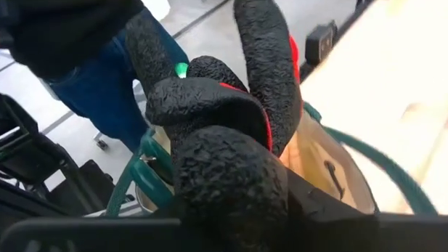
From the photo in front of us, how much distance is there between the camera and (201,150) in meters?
0.069

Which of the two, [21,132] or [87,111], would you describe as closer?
[21,132]

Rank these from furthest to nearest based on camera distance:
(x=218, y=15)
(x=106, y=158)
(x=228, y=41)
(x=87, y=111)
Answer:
(x=218, y=15) → (x=228, y=41) → (x=106, y=158) → (x=87, y=111)

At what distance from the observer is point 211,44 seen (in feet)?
6.999

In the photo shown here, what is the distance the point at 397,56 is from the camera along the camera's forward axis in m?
0.400

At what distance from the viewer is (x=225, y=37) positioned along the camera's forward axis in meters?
2.162

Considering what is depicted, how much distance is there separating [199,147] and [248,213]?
23mm

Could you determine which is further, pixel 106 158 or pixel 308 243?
pixel 106 158

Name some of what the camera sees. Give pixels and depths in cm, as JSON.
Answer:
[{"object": "glove", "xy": [231, 113], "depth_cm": 8.6}, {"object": "bag", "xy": [332, 178], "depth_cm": 15.7}]

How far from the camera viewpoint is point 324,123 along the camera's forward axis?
1.142ft

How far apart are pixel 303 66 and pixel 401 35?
186mm

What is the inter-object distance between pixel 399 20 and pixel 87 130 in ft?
6.117

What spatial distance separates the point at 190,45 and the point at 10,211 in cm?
222.9

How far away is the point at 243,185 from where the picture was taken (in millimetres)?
65

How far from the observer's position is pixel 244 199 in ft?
0.213

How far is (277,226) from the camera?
7.0 cm

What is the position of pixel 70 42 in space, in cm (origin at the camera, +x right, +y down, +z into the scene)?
(-38.9, -21.1, 58.7)

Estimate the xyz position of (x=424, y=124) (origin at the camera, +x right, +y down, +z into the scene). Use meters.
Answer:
(0.267, -0.002, 0.313)
